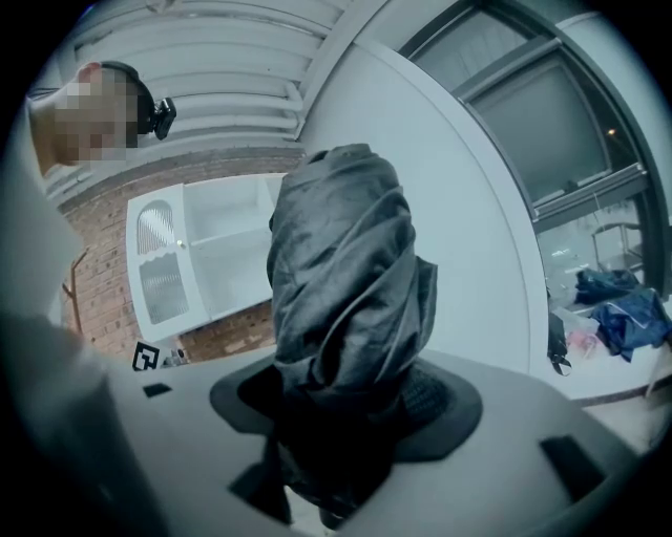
Q: Quick one: depth of the spot at pixel (218, 345)?
Options: 671 mm | 1388 mm
A: 671 mm
Q: Estimate depth: the spot at pixel (221, 287).
Options: 186 mm | 1358 mm | 700 mm | 361 mm
A: 700 mm
Q: Which one's further back, the spot at pixel (423, 155) or the spot at pixel (245, 200)?
Options: the spot at pixel (245, 200) | the spot at pixel (423, 155)
A: the spot at pixel (245, 200)
Q: How far from the camera would you say the spot at pixel (259, 255) is?
Options: 4002 mm | 849 mm | 8689 mm | 1844 mm
A: 849 mm
Q: So how far away from us is the spot at pixel (205, 351) in this picture?
Options: 1514 mm | 621 mm | 970 mm | 2364 mm
A: 621 mm
